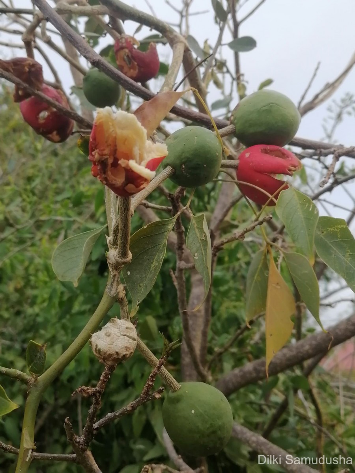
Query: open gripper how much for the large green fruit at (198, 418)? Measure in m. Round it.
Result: 0.05 m
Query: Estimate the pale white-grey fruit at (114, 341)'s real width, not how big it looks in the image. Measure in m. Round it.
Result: 0.03 m
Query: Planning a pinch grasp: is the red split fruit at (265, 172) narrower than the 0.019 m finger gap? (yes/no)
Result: No
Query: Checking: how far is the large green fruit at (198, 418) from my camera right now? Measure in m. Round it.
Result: 0.37 m
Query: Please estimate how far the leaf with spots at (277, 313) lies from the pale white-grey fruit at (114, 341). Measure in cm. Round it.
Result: 17 cm
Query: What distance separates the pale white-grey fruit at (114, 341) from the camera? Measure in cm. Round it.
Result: 30 cm
